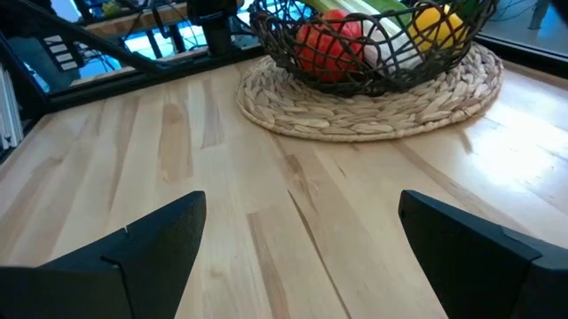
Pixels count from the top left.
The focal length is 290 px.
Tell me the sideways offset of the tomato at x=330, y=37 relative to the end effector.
38 mm right
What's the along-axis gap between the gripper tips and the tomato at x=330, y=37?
approximately 239 mm
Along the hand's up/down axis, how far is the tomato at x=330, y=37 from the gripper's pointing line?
71 mm up
